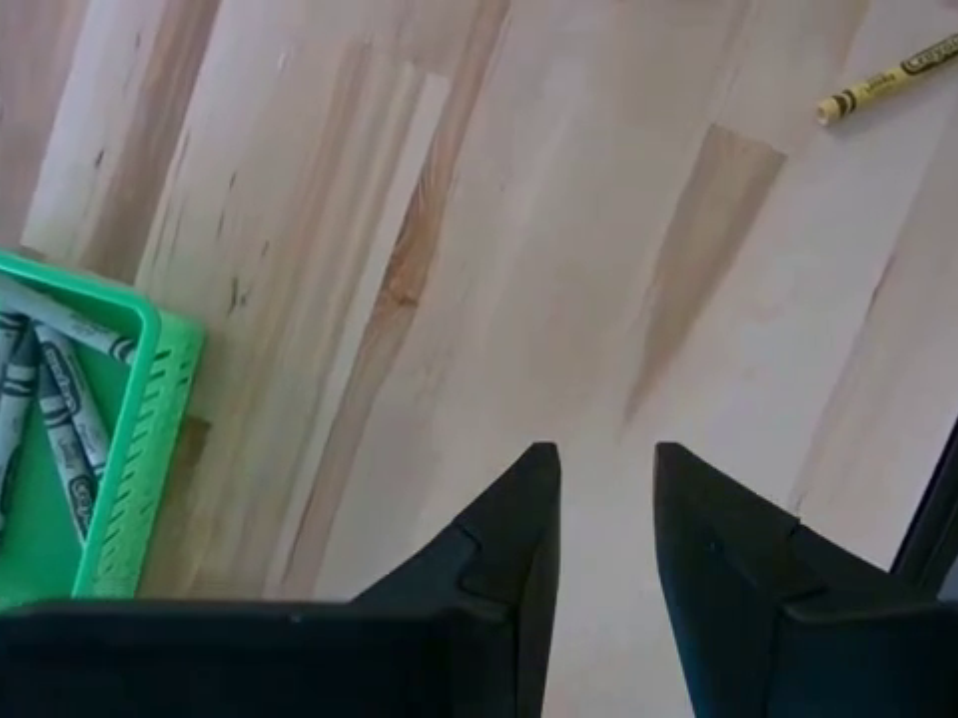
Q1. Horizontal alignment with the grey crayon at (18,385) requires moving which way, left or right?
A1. left

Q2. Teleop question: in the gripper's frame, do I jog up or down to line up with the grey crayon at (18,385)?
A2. down

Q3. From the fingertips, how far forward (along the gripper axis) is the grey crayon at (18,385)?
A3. 12.1 centimeters

